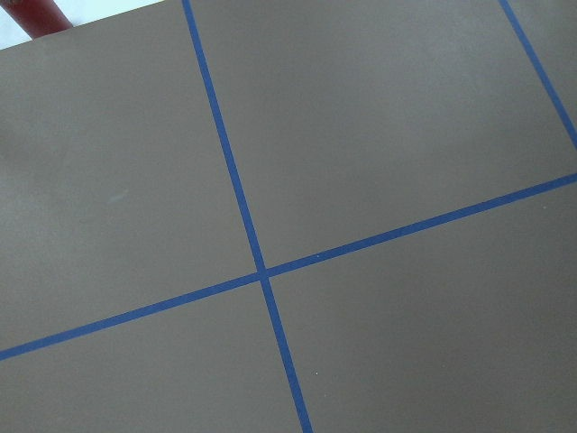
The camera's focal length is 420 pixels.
<question>Looking at this photo, what's the depth of the spot at pixel (425,32), in m?</question>
<answer>0.539 m.</answer>
<question>Need depth of the spot at pixel (549,40) from the camera. I need it in m.</question>
<answer>0.528 m.</answer>
<question>dist the spot at pixel (425,32) to the spot at pixel (178,230), in m?</question>
<answer>0.398 m.</answer>
<question>Looking at this photo, what's the depth of the spot at pixel (149,262), in m?</question>
<answer>0.485 m.</answer>
<question>Give me the depth of the spot at pixel (160,62). I need it in m.</question>
<answer>0.547 m.</answer>
<question>At what distance from the camera does the spot at pixel (54,21) appear, in m?</question>
<answer>0.651 m.</answer>
